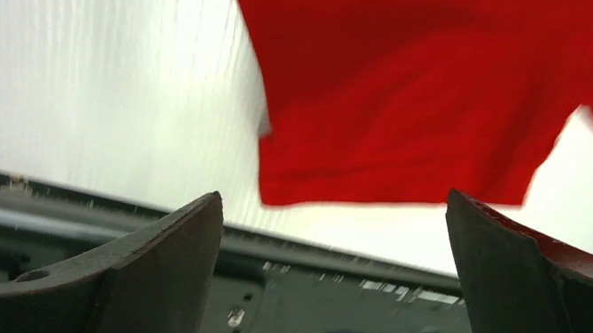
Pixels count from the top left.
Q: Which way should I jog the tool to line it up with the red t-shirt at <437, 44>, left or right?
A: right
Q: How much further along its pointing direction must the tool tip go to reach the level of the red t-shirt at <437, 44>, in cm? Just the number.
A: 8.9
